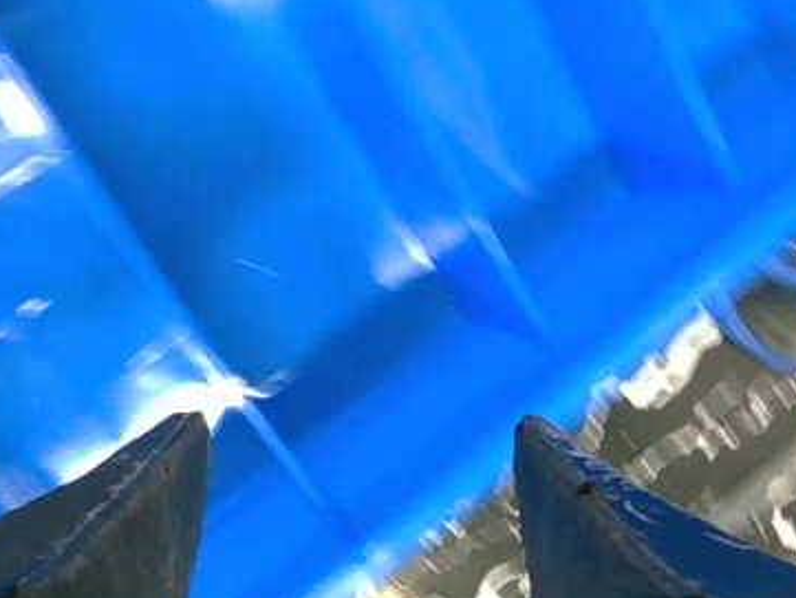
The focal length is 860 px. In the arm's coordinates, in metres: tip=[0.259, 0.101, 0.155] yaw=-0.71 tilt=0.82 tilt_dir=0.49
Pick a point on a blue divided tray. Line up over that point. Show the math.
Blue divided tray: at (329, 115)
Where the gripper would land: (207, 327)
Gap right in the picture ≈ 0.039 m
Gap up in the picture ≈ 0.068 m
Picture right, in the arm's axes = (cos(yaw), sin(yaw)) = (cos(-0.71), sin(-0.71)) = (0.758, -0.652)
Picture up, in the arm's axes = (-sin(yaw), cos(yaw)) = (0.652, 0.758)
Move = gap right · picture right + gap up · picture up = 0.039 · (0.758, -0.652) + 0.068 · (0.652, 0.758) = (0.074, 0.026) m
New position = tip + move = (0.259, 0.101) + (0.074, 0.026) = (0.333, 0.127) m
Distance to move = √(0.074² + 0.026²) = 0.078 m
Lined up already (within 0.02 m)? 0.078 ≥ 0.02, so no
